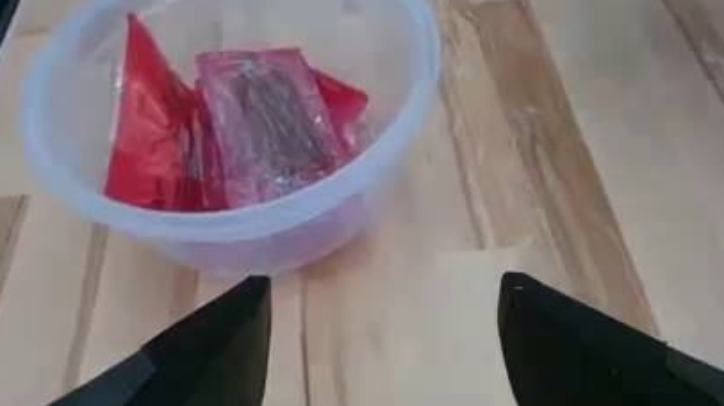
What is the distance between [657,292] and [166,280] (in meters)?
0.194

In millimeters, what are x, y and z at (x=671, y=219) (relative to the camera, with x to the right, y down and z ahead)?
(126, 7, 242)

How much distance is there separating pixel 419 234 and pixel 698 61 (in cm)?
17.2

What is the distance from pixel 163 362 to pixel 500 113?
0.790 ft

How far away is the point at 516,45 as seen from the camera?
309 mm

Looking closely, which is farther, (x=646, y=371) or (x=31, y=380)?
(x=31, y=380)

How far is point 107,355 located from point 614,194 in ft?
0.716

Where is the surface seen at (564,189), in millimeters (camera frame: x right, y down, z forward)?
(87, -6, 254)

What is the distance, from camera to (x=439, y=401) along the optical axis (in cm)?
20.4

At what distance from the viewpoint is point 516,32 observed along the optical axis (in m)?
0.315

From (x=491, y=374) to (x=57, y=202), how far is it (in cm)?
20.9

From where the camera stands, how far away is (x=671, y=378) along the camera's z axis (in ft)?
0.222

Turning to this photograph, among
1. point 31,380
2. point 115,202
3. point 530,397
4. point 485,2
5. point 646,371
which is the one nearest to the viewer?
point 646,371

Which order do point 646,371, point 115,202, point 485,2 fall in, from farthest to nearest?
point 485,2
point 115,202
point 646,371

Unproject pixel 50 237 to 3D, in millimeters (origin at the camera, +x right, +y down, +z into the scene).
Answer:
(-142, 16, 256)

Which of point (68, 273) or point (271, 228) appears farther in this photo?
point (68, 273)

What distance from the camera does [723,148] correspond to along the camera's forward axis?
10.30 inches

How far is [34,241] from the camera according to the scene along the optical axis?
255 mm

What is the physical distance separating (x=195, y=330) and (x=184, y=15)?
225mm

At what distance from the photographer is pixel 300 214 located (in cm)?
18.6

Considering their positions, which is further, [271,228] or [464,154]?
[464,154]

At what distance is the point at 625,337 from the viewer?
0.260 feet

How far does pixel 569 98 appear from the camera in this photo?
285 mm
